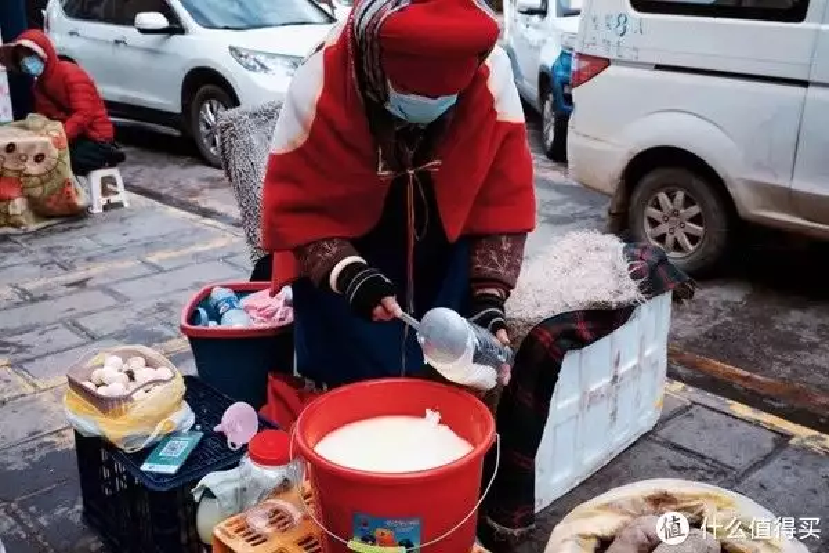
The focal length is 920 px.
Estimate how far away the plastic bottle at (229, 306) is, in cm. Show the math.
Edges: (215, 286), (239, 326)
Real span ≈ 16.1 cm
Apparent span = sqrt((239 - 215)^2 + (326 - 286)^2) = 47 px
Depth = focal length * real span / apparent span = 920 * 16.1 / 47 = 315.1 cm
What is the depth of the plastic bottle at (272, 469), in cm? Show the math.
Edges: (264, 429), (263, 500)
Real span ≈ 18.2 cm
Apparent span = sqrt((264 - 263)^2 + (500 - 429)^2) = 71 px
Depth = focal length * real span / apparent span = 920 * 18.2 / 71 = 235.8 cm
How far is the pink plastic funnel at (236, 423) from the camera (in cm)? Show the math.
Edges: (256, 412), (226, 443)
Real span ≈ 12.2 cm
Apparent span = sqrt((256 - 226)^2 + (443 - 412)^2) = 43 px
Depth = focal length * real span / apparent span = 920 * 12.2 / 43 = 261.0 cm
